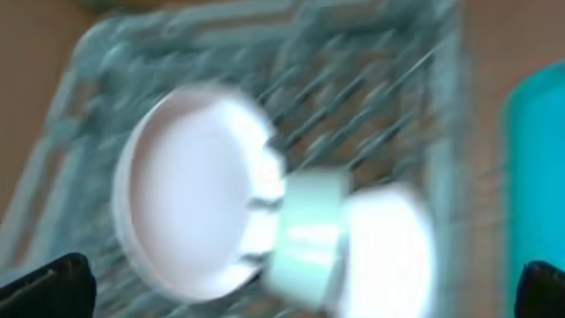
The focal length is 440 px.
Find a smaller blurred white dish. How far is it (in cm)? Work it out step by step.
Pixel: (380, 264)
Opposite edges: (347, 255), (435, 267)
Apparent size = sqrt((435 - 347)^2 + (267 - 255)^2) = 89 px
Actual size ≈ 6.1 cm
Depth = focal length * actual size / apparent size = 440 * 6.1 / 89 = 30.2 cm
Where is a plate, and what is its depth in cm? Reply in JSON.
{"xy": [190, 189], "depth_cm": 40.9}
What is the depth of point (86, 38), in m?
0.590
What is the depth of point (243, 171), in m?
0.437
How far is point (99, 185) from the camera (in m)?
0.573
